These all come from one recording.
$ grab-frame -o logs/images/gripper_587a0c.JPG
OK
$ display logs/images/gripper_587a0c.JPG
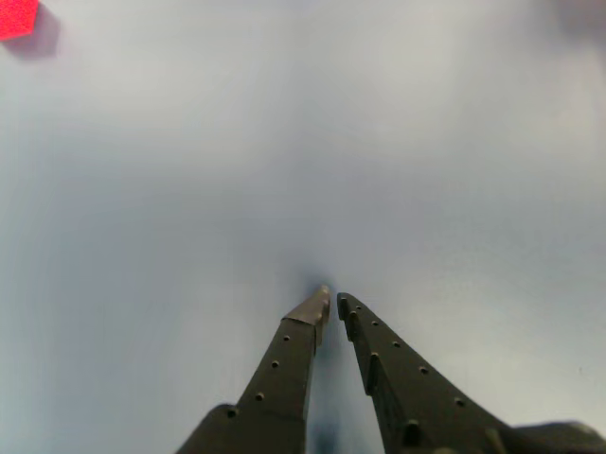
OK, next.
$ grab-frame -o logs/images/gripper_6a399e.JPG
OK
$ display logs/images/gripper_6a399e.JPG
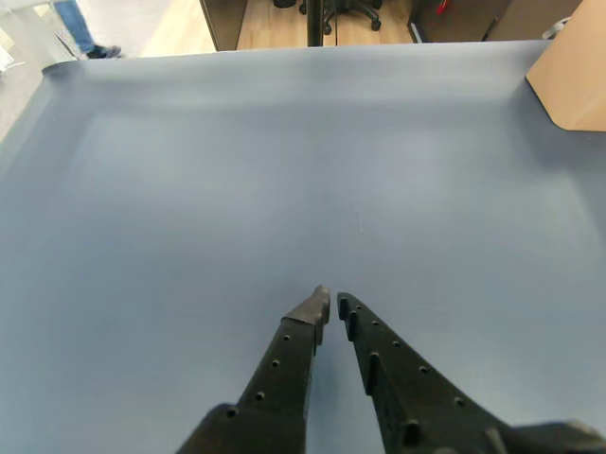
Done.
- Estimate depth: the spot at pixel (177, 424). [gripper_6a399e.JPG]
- 0.148 m
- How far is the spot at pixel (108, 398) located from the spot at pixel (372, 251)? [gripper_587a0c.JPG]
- 0.158 m
